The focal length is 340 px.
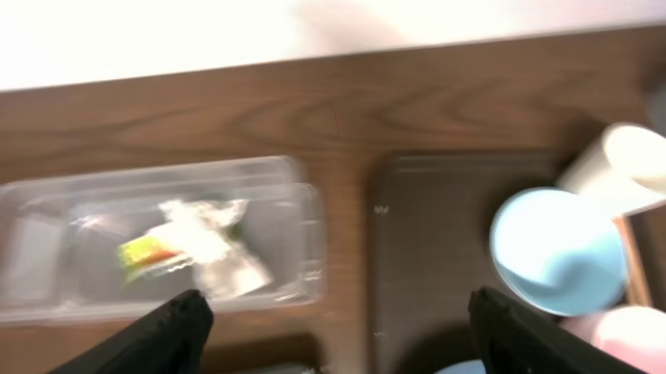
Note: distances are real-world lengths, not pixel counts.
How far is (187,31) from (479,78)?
387 mm

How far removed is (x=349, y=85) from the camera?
469mm

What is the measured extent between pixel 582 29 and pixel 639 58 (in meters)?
0.081

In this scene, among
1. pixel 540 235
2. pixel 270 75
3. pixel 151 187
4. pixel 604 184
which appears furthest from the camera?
pixel 270 75

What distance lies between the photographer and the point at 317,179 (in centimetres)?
42.7

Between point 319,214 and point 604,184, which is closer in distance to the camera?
point 604,184

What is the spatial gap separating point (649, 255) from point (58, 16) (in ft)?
2.399

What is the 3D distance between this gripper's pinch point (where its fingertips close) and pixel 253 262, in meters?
0.292

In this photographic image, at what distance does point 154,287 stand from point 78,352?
10.9cm

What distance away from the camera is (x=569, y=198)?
341 millimetres

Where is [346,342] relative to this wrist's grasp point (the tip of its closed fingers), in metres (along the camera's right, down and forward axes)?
(0.012, 0.133, 0.266)

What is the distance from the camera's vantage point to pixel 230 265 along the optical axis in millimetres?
351

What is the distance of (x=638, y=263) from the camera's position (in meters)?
0.354

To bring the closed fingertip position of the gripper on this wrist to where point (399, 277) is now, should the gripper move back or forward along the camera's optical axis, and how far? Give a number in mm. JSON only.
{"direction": "forward", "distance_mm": 281}

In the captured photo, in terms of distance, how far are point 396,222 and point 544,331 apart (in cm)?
33.4

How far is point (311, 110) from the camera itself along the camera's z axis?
46.1 cm

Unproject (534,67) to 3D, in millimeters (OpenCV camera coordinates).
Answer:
(267, -162, 449)

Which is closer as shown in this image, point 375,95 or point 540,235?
point 540,235

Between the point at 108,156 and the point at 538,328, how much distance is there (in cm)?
54.1

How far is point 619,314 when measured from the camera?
271 mm

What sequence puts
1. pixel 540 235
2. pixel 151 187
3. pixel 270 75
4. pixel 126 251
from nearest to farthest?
pixel 540 235 → pixel 126 251 → pixel 151 187 → pixel 270 75

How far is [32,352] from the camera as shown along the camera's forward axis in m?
0.389

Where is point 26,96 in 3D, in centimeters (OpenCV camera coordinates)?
(-48.0, -14.3, 52.0)

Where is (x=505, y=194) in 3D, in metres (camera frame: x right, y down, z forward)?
(0.200, 0.008, 0.396)

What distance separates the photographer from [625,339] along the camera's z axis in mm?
267

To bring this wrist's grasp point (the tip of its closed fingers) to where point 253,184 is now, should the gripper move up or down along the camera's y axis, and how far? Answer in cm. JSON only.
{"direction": "up", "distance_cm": 3.8}

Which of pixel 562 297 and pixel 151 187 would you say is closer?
pixel 562 297
